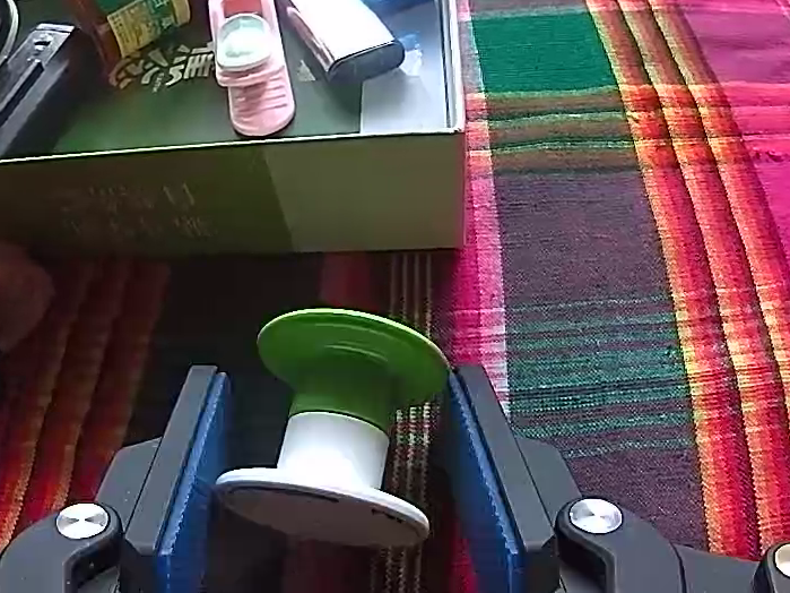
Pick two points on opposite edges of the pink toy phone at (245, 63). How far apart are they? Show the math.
Real span ≈ 1.7 cm
Opposite edges: (216, 69), (285, 56)
Span in the image = √((285 − 216)² + (69 − 56)²) = 70 px
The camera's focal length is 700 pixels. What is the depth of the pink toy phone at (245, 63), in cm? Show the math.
Depth = focal length × real span ÷ span in the image = 700 × 1.7 ÷ 70 = 17.0 cm
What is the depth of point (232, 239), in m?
0.153
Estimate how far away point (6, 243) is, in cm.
16.1
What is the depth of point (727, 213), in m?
0.143
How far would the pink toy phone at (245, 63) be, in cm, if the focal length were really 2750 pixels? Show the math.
Depth = focal length × real span ÷ span in the image = 2750 × 1.7 ÷ 70 = 66.8 cm
